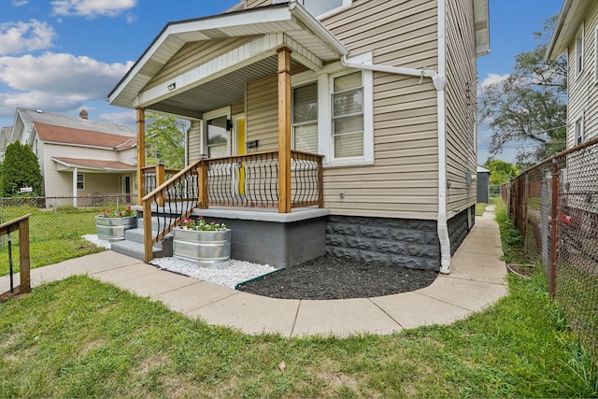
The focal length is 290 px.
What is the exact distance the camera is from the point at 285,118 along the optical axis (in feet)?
13.7

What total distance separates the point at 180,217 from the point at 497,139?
23956 mm

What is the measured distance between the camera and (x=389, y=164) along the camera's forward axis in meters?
4.49

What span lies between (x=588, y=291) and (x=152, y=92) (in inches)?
286

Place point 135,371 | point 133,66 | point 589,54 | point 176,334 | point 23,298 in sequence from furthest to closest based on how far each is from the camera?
1. point 589,54
2. point 133,66
3. point 23,298
4. point 176,334
5. point 135,371

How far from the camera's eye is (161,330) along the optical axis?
8.11 feet

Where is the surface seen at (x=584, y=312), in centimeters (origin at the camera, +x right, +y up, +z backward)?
(220, -87, -226)

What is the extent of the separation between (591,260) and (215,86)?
6388 mm

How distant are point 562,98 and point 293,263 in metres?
24.0

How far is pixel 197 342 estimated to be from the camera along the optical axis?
2.28m

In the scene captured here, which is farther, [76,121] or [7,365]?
[76,121]

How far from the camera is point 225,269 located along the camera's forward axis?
427 centimetres

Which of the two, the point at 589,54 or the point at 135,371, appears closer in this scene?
the point at 135,371

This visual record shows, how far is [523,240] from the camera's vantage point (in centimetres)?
598

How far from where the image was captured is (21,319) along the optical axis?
2.81m

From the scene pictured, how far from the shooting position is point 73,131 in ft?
65.8

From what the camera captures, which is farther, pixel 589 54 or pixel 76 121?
pixel 76 121

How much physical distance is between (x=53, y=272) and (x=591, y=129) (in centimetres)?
1200

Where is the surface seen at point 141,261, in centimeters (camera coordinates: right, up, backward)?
(-252, -99, -470)

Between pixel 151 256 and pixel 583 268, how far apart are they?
206 inches

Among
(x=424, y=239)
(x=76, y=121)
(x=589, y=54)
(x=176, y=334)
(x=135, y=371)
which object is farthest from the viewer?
(x=76, y=121)

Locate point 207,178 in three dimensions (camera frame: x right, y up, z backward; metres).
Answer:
(-1.69, 0.38, -5.43)

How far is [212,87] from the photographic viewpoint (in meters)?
6.29
